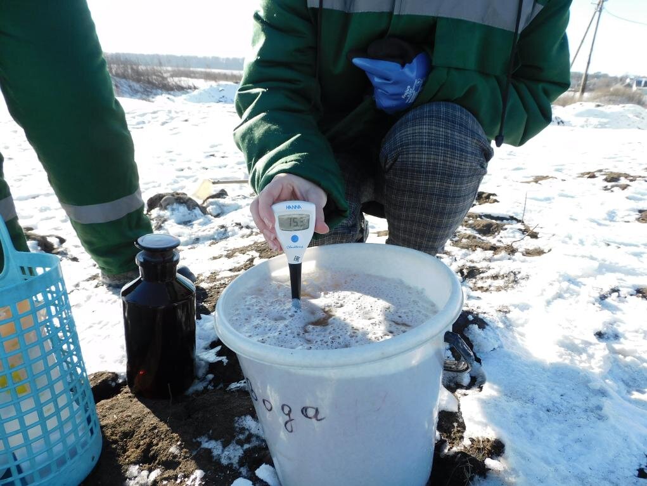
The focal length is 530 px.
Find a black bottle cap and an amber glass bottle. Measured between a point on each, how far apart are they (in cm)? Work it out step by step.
Black bottle cap: at (157, 242), depth ≈ 76.7 cm
Amber glass bottle: at (160, 321), depth ≈ 78.1 cm
Difference across the image ≈ 11.6 cm
Depth difference = 78.1 - 76.7 = 1.4 cm
Total distance = √(difference across the image² + depth difference²) = √(11.6² + 1.4²) = 11.7 cm
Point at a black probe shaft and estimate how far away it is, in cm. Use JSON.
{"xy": [295, 280], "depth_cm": 67.7}
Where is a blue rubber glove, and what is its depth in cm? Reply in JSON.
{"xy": [395, 80], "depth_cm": 84.0}
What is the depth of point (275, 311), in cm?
67.2
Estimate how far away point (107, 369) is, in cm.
87.5
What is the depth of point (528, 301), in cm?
100.3
